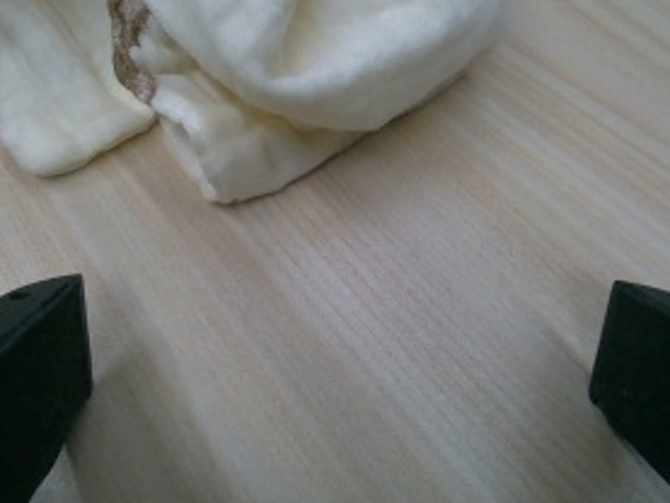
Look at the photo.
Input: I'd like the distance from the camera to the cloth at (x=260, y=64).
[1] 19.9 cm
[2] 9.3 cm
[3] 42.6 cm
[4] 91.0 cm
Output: 2
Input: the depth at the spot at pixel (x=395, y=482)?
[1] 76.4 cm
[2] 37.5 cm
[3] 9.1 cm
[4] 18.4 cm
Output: 3
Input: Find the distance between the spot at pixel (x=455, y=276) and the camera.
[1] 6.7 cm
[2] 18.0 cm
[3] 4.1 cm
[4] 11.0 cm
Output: 4
